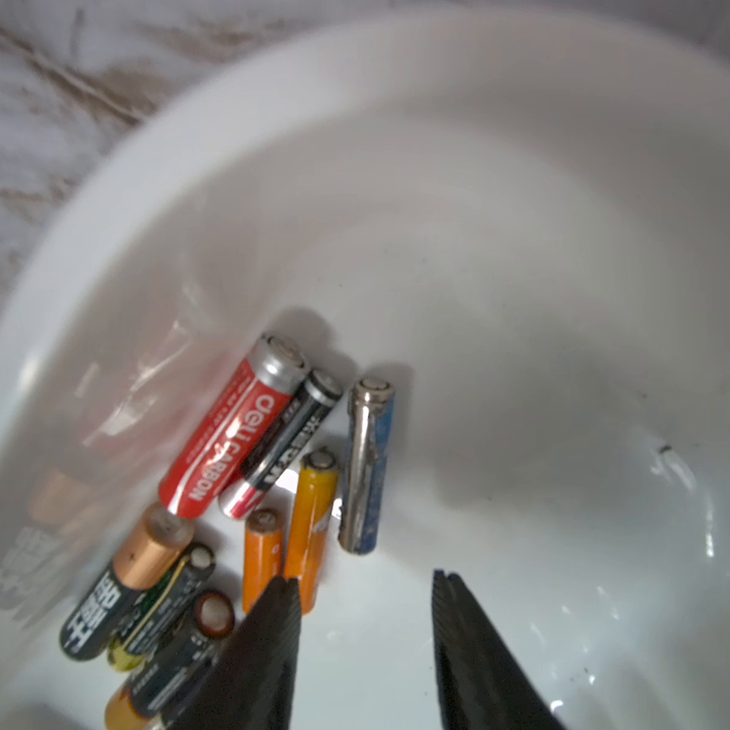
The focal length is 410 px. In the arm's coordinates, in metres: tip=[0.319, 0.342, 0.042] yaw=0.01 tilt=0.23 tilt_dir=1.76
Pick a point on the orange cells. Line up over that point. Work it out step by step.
Orange cells: at (313, 524)
Spot straight below the gripper: (371, 549)
Gap right in the image ≈ -0.015 m
Gap up in the image ≈ 0.006 m
Image right, in the arm's axes = (cos(yaw), sin(yaw)) = (cos(0.01), sin(0.01)) = (1.000, 0.010)
Image up, in the arm's axes = (-sin(yaw), cos(yaw)) = (-0.010, 1.000)
Move = gap right · image right + gap up · image up = -0.015 · (1.000, 0.010) + 0.006 · (-0.010, 1.000) = (-0.015, 0.006) m
Goal = tip + move = (0.319, 0.342) + (-0.015, 0.006) = (0.304, 0.348) m
Distance to move = √((-0.015)² + 0.006²) = 0.016 m
Lined up before the move (within 0.02 m)? 0.016 < 0.02, so yes
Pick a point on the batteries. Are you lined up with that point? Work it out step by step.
Batteries: at (265, 528)
Spot straight below the gripper: (371, 549)
Gap right in the image ≈ -0.028 m
Gap up in the image ≈ 0.005 m
Image right, in the arm's axes = (cos(yaw), sin(yaw)) = (cos(0.01), sin(0.01)) = (1.000, 0.010)
Image up, in the arm's axes = (-sin(yaw), cos(yaw)) = (-0.010, 1.000)
Move = gap right · image right + gap up · image up = -0.028 · (1.000, 0.010) + 0.005 · (-0.010, 1.000) = (-0.028, 0.005) m
Goal = tip + move = (0.319, 0.342) + (-0.028, 0.005) = (0.291, 0.347) m
Distance to move = √((-0.028)² + 0.005²) = 0.028 m
Lined up (within 0.02 m)? 0.028 ≥ 0.02, so no
